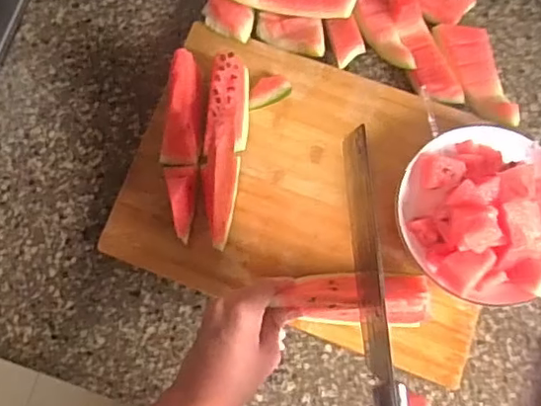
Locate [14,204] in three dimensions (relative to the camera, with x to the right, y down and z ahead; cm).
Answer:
(-27.6, 0.2, 59.3)

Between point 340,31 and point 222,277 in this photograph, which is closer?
point 222,277

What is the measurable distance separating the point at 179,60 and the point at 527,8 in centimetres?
41.9

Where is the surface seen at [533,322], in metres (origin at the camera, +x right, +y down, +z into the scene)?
(0.261, 0.119, 0.613)

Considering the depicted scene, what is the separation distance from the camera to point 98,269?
1.924ft

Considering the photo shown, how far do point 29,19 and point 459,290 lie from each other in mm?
544

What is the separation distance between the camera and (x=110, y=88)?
622mm

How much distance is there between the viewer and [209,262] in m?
0.571

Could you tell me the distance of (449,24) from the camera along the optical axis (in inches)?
25.46

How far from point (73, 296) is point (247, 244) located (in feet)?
0.615

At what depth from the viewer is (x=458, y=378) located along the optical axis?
0.586 meters

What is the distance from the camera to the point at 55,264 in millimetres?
585

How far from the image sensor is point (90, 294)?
1.911 feet

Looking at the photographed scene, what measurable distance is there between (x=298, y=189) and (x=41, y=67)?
1.051ft

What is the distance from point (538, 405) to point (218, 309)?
0.346 meters

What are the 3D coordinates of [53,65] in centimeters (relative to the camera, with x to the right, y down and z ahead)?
(-24.7, -15.6, 62.5)

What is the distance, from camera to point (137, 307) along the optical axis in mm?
585

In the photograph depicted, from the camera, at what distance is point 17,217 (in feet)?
1.941

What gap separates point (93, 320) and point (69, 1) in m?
0.364
